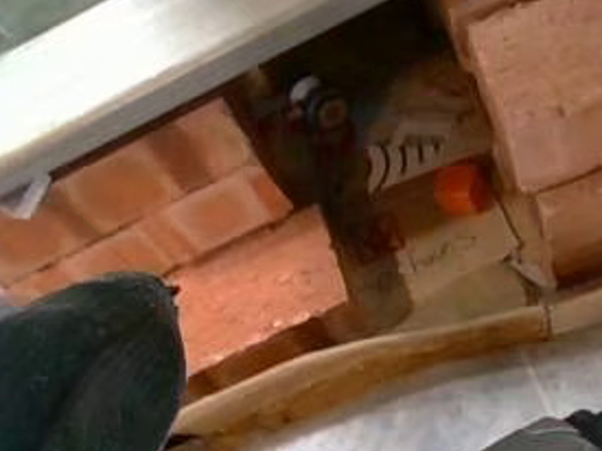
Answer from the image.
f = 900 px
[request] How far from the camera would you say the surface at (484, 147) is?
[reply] approx. 690 mm
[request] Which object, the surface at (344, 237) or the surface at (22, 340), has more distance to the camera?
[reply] the surface at (344, 237)
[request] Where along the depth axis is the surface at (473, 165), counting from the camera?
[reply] approx. 670 mm
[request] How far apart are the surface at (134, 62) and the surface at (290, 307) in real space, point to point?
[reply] approx. 191 mm
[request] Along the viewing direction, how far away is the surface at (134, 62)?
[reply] approx. 534 mm
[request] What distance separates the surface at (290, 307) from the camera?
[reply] approx. 614 mm
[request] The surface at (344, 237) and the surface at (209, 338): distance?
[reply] approx. 132 mm
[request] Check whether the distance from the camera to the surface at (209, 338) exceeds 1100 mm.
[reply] no
